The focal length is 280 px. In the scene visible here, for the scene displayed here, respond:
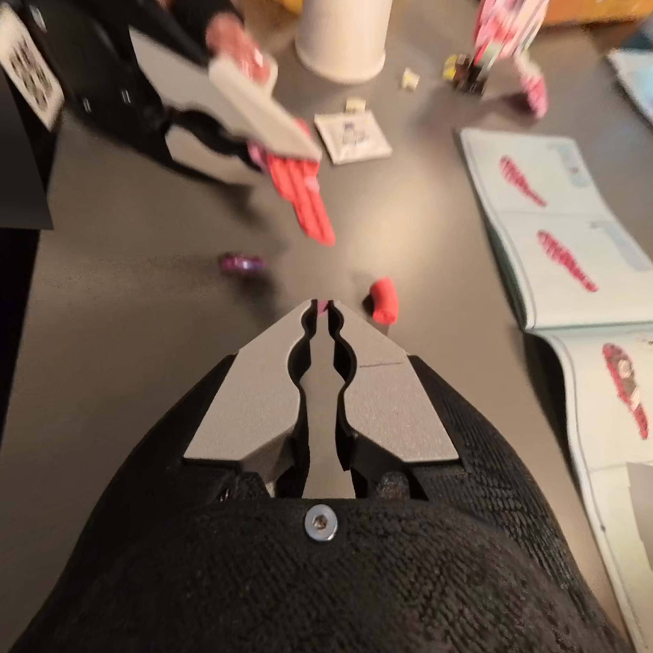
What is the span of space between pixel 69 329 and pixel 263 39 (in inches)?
12.31

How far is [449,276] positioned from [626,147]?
28.3cm

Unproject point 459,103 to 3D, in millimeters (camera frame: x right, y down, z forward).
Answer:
(133, -222, 283)

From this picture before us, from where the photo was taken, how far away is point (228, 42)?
0.145 metres

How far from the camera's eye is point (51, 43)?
149mm

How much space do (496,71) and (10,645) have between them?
552 millimetres

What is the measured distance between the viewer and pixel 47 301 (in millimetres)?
162

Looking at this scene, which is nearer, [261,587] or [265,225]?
[261,587]

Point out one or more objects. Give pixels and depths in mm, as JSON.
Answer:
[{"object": "small white packet", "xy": [351, 141], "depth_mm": 240}, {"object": "open instruction booklet", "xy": [569, 246], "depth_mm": 228}, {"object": "white cylindrical container", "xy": [344, 39], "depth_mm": 244}]

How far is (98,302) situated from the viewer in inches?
6.53

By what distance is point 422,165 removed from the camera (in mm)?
246

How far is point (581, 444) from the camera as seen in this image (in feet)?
0.573

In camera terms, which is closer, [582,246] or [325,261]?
[325,261]

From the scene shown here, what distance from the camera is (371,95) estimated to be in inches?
10.51

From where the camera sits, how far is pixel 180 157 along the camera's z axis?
0.622 feet

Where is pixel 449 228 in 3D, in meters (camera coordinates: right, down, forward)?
(0.098, -0.078, 0.226)

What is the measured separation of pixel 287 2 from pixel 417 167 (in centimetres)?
23.2

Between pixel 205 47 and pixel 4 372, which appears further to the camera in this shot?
pixel 4 372
